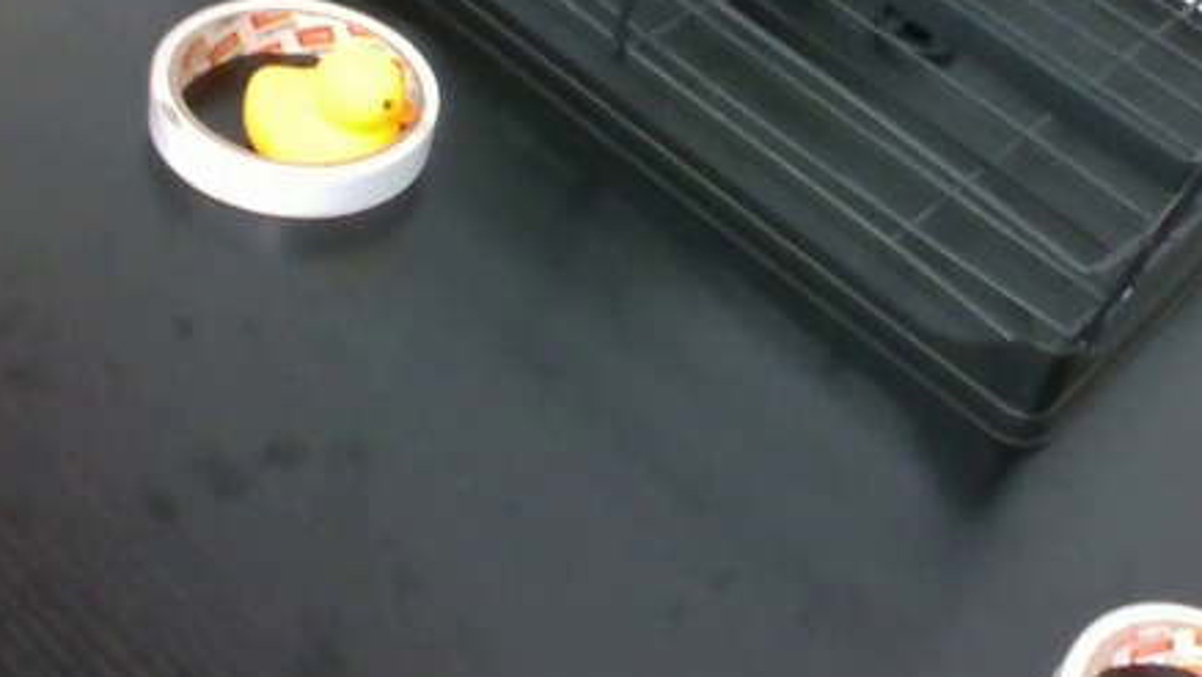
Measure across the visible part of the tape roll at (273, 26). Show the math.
Physical size ~ 9.0 cm
Edge pixels: (149, 108), (438, 108)
Apparent size = 438 - 149 = 289 px
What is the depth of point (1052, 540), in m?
0.53
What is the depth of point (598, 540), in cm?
47.7
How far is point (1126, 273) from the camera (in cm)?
54.3
